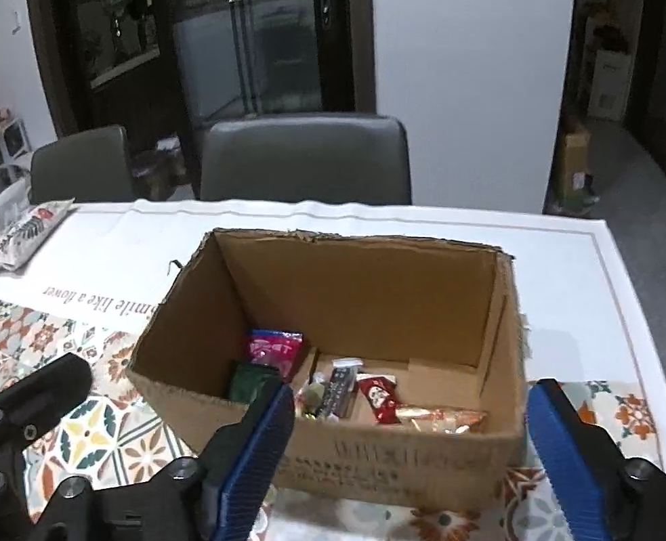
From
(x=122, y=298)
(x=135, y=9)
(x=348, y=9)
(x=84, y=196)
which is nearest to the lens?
(x=122, y=298)

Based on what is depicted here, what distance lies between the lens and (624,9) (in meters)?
2.229

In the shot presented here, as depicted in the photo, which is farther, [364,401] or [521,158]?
[521,158]

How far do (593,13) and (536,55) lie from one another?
2.573 meters

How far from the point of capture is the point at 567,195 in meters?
1.286

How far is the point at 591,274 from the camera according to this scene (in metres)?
0.446

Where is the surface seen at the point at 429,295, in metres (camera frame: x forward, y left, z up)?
(0.313, -0.074, -0.019)

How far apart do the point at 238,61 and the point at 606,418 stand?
1527 mm

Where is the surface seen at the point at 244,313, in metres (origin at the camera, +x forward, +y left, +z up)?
(0.386, 0.084, -0.039)

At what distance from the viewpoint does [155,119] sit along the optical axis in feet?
7.636

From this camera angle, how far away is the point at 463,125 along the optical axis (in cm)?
122.4

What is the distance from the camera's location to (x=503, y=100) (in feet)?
3.712

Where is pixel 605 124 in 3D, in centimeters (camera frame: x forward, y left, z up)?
(260.0, -206.8, 116.4)

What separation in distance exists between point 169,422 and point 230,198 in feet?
1.656

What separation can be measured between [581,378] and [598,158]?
2448 millimetres

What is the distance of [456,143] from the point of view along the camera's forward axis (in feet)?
4.171

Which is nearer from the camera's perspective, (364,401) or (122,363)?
(364,401)

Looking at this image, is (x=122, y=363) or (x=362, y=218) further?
(x=362, y=218)

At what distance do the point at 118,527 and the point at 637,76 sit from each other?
137.17 inches

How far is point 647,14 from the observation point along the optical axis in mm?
1935

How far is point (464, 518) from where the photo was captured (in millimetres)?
266

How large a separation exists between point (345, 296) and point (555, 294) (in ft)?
0.858

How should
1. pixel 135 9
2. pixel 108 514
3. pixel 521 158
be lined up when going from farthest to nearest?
pixel 135 9 > pixel 521 158 > pixel 108 514
